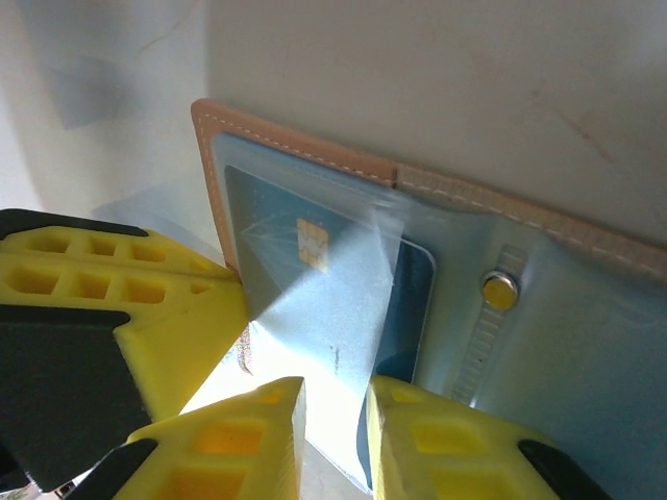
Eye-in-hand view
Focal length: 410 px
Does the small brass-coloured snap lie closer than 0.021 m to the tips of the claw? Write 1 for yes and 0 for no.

0

